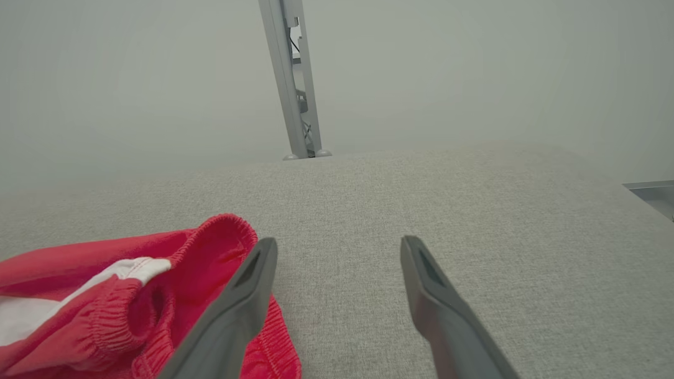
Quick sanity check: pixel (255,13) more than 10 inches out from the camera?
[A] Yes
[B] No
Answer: [A] Yes
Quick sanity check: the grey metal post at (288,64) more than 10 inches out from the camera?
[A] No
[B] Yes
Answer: [B] Yes
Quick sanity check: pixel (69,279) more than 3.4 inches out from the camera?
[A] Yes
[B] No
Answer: [A] Yes
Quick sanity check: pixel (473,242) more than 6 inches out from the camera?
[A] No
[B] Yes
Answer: [B] Yes
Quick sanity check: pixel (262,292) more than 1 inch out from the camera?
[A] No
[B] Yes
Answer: [B] Yes
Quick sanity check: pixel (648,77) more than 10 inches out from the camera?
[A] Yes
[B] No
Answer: [A] Yes
